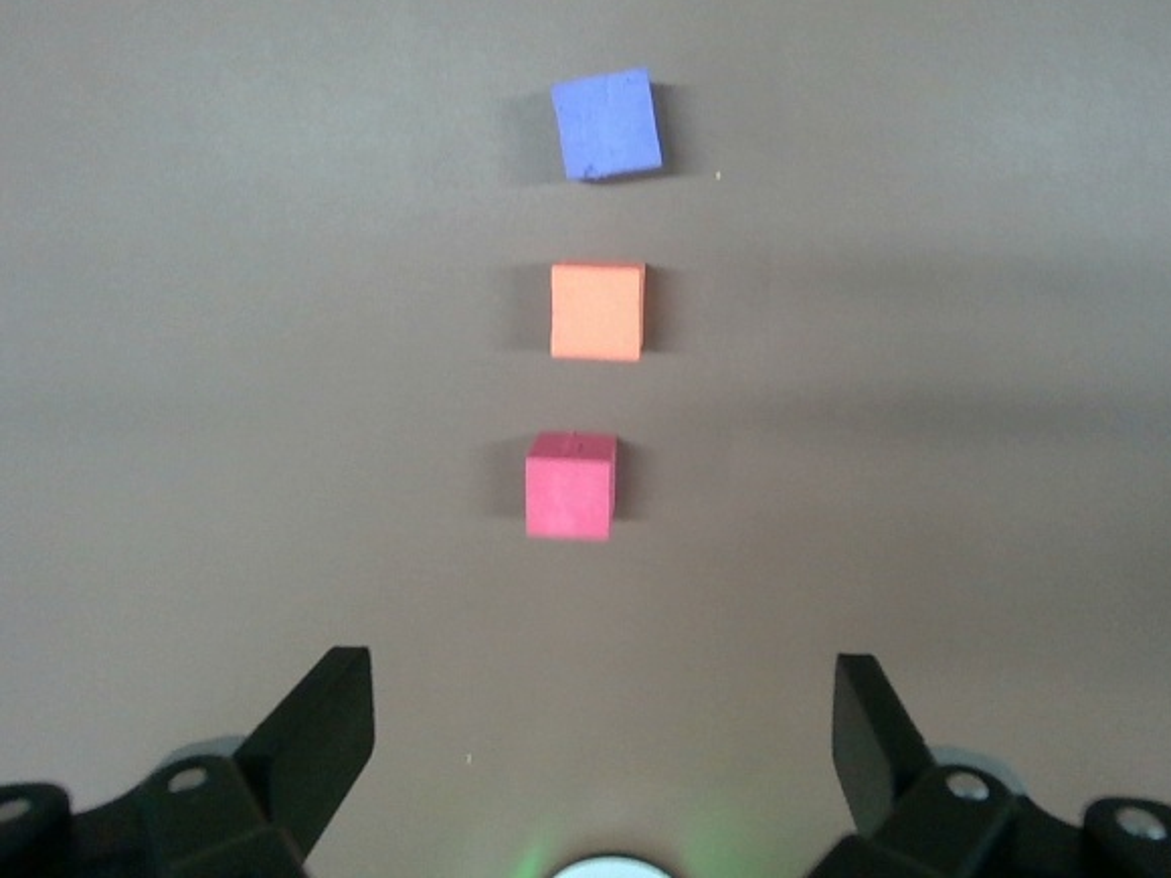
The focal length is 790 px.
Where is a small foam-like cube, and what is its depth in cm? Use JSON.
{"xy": [569, 464], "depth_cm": 54.9}
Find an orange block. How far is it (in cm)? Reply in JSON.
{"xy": [595, 296], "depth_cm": 50.9}
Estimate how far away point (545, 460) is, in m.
0.549
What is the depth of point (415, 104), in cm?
54.2
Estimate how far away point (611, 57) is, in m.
0.532
